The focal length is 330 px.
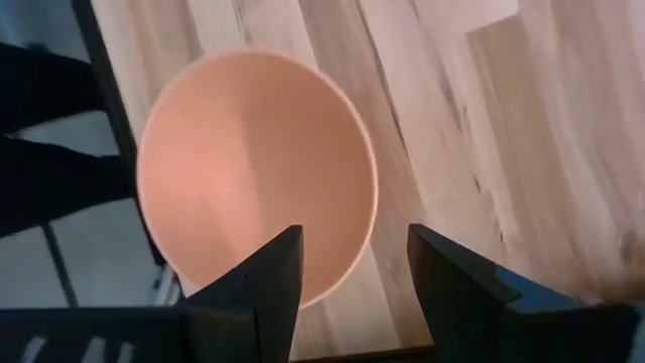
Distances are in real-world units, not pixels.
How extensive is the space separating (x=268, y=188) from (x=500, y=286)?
22.1 centimetres

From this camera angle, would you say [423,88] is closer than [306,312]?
Yes

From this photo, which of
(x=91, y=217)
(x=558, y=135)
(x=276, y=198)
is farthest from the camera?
(x=91, y=217)

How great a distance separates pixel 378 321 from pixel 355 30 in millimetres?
217

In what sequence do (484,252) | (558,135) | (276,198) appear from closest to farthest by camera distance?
(558,135) < (484,252) < (276,198)

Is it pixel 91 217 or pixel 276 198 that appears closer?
pixel 276 198

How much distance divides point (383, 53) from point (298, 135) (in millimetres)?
85

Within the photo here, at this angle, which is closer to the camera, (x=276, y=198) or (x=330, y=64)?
(x=330, y=64)

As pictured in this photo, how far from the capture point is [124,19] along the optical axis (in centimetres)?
29.7

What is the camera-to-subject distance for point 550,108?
202 millimetres

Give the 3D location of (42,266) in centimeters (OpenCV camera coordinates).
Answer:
(-115.9, 34.3, 131.4)

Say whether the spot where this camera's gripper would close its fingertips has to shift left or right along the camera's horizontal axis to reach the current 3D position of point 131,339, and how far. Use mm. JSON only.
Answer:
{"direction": "left", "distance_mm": 32}

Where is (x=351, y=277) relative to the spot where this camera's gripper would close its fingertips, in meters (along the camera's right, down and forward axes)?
(0.008, 0.056, 0.145)

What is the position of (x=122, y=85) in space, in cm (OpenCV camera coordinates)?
(-19.4, -9.2, 30.6)

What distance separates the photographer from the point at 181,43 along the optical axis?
28.0 centimetres

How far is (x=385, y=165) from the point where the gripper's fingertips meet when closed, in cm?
13.6

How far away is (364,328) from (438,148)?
149 mm

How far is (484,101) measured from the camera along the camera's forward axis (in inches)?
8.39

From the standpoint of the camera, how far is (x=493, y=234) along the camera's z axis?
0.219 m

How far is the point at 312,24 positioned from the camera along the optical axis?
9.57 inches

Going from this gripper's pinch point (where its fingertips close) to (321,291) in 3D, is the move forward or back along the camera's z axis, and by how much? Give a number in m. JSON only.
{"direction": "forward", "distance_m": 0.077}

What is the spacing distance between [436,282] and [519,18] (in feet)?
0.648

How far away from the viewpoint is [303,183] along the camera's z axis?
25.8cm

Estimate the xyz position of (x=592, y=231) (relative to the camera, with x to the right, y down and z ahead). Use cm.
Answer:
(16.5, 3.1, 20.2)

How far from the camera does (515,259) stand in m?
0.217

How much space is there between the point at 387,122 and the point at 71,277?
1540 millimetres

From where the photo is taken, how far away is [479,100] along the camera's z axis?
21.4 cm
